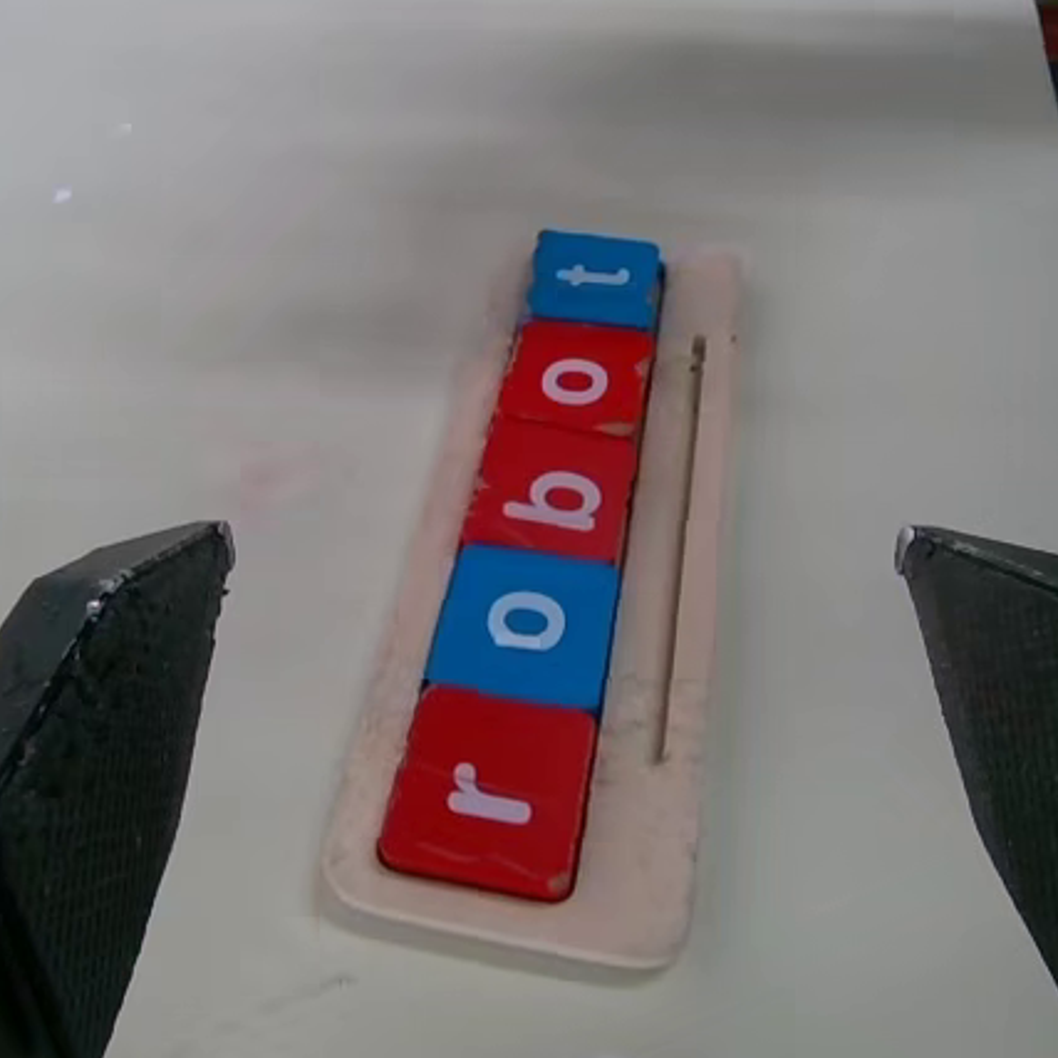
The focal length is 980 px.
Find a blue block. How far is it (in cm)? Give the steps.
Position in the image: (524, 628)
Opposite edges: (441, 612), (610, 639)
Size in pixels = sqrt((610 - 441)^2 + (639 - 612)^2) = 171 px
Actual size ≈ 3.1 cm
Distance = focal length * actual size / size in pixels = 980 * 3.1 / 171 = 17.8 cm
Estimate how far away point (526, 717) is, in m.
0.165
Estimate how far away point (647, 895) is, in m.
0.152
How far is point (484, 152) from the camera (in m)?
0.278
